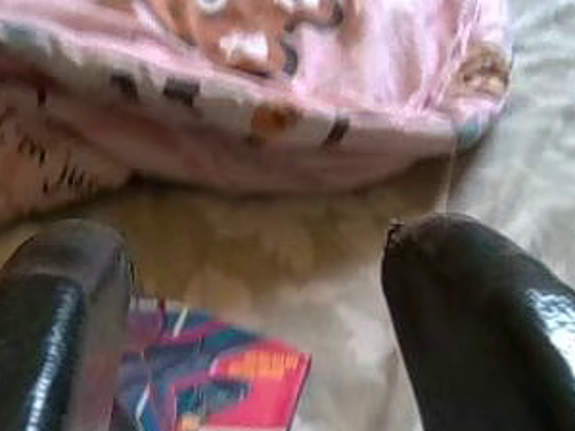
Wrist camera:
Q1. In this photo, does the point at <313, 169> lie less than 330mm from the point the shot was taken from? Format: JSON
A1. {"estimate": false}

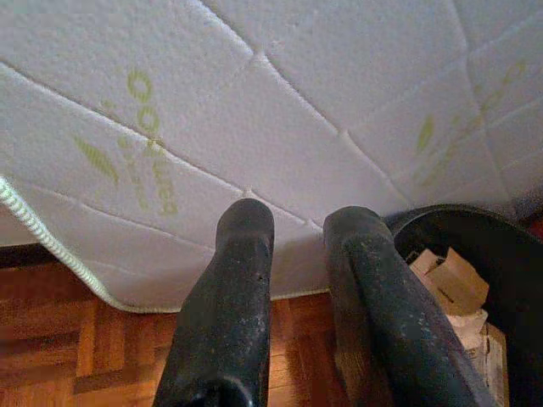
Q2. In this photo, does the point at <160, 305> lie less than 240mm from the point the shot was taken from? Format: JSON
A2. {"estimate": false}

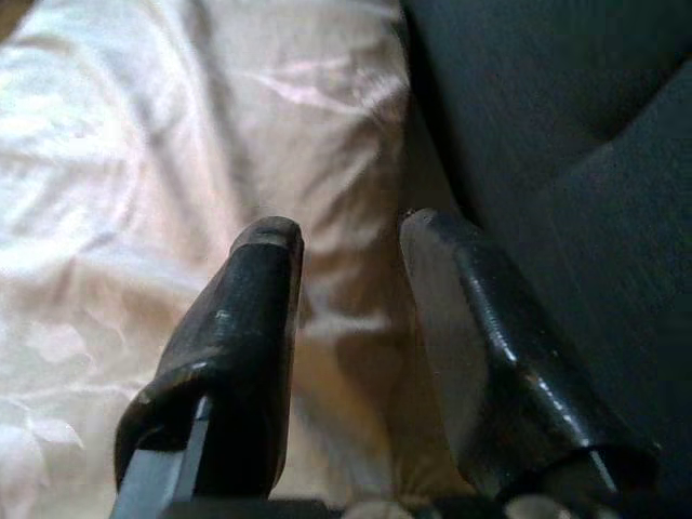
Q3. In this photo, does the point at <51, 262> lie less than 500mm from the point the shot was taken from? Format: JSON
A3. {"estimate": true}

